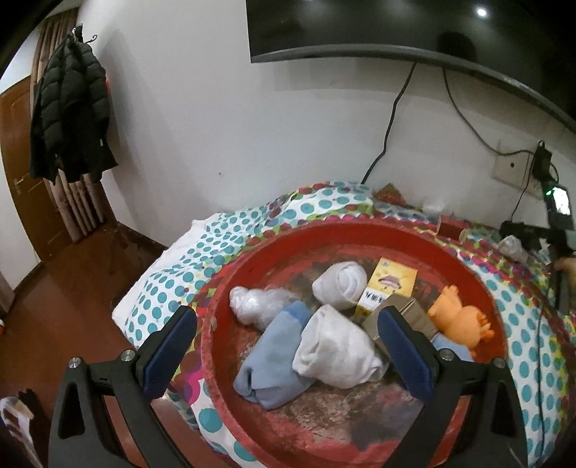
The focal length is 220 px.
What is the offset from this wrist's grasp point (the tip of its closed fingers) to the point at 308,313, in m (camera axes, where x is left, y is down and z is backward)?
(-0.020, 0.028, -0.065)

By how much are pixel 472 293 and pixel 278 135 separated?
0.515m

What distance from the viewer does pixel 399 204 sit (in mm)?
427

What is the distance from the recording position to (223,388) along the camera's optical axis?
5.71 inches

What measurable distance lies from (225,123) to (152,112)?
428 mm

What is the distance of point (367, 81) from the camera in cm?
33.1

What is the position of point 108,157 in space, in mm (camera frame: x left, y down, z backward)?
(936, -453, -814)

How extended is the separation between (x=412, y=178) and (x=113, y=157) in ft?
4.393

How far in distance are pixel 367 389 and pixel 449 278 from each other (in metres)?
0.194

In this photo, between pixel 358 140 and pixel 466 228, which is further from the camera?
pixel 358 140

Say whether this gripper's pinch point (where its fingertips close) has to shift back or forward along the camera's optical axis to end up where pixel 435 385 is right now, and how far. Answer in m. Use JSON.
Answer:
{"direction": "back", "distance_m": 0.079}

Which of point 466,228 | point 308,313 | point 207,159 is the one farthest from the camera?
point 207,159

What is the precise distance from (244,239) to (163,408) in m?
0.791

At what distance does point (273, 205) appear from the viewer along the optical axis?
587 millimetres

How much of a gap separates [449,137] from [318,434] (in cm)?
50.2

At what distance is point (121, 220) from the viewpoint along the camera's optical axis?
1.550 m

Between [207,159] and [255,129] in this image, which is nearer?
[255,129]

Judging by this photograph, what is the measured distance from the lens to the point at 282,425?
5.45 inches

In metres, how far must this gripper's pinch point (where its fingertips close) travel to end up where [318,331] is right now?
0.045

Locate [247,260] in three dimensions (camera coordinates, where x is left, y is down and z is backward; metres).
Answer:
(0.046, 0.018, -0.259)

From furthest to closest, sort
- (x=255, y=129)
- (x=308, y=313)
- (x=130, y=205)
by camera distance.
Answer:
1. (x=130, y=205)
2. (x=255, y=129)
3. (x=308, y=313)

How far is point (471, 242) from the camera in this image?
0.312 meters

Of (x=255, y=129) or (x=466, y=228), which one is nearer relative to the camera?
(x=466, y=228)

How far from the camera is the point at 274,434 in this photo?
5.18 inches

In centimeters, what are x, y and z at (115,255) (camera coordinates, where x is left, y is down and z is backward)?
(119.6, 7.4, -120.1)

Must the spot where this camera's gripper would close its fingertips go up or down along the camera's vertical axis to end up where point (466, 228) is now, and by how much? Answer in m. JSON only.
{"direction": "up", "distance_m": 0.063}

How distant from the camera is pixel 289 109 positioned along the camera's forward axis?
44.8 centimetres
